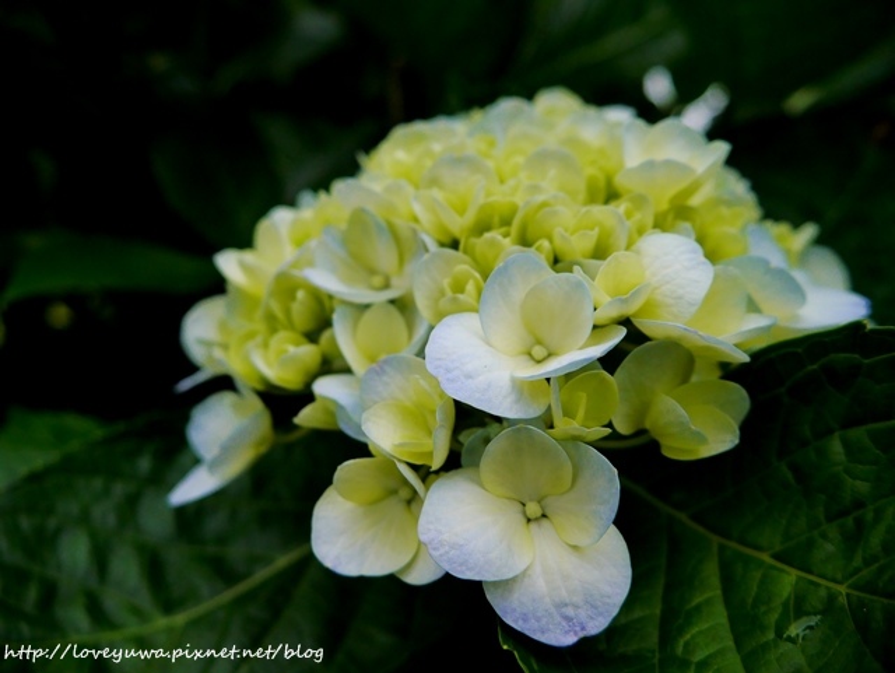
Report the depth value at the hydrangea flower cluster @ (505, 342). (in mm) It's roughly 207 mm from the lens.
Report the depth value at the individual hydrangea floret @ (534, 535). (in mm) It's roughly 203 mm from the lens.
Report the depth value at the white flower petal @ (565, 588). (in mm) It's roughly 197 mm from the lens.
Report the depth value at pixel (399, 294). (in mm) It's roughly 227 mm from the lens.
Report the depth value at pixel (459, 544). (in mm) It's roughly 195 mm from the lens.
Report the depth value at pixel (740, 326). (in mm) It's roughly 213 mm from the lens.
